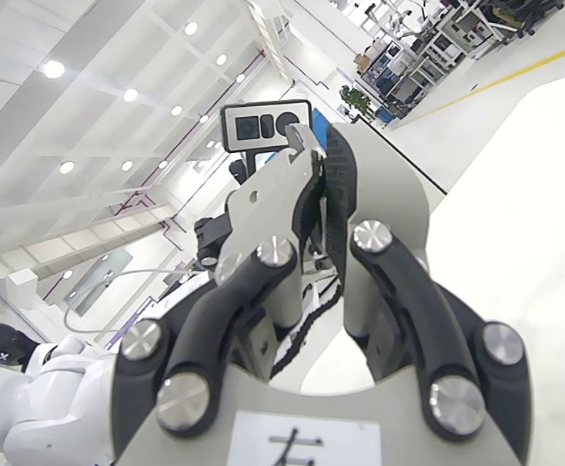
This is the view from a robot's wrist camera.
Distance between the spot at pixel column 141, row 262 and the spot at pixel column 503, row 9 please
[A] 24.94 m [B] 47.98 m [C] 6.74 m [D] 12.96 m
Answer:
C
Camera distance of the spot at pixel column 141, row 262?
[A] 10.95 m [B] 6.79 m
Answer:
B
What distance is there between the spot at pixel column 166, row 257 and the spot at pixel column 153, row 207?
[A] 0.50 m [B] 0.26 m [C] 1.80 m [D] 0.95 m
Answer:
D
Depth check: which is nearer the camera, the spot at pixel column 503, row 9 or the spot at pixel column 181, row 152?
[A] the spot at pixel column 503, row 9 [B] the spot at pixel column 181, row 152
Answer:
A
